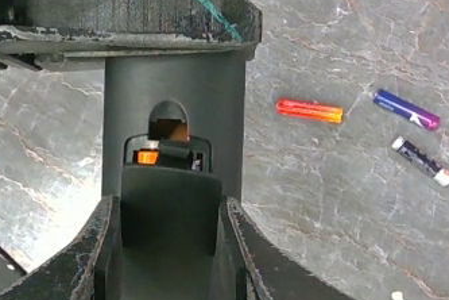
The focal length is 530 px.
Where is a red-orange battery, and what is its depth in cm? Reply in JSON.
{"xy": [290, 108], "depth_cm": 35.5}
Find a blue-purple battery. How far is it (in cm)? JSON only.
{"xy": [421, 118], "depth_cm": 34.2}
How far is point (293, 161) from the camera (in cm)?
35.6
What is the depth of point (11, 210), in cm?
37.6
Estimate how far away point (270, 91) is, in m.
0.37
